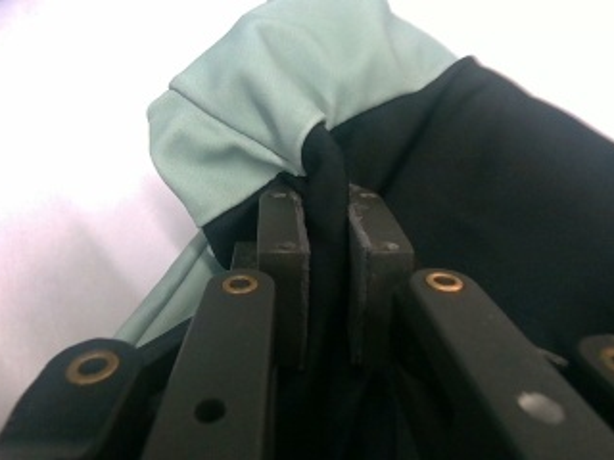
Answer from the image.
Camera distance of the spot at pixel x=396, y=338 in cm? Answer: around 8.4 cm
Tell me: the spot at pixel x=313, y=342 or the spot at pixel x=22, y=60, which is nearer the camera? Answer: the spot at pixel x=313, y=342
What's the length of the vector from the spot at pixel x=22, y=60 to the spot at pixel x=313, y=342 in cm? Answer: around 19.6 cm
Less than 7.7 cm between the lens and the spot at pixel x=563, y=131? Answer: no
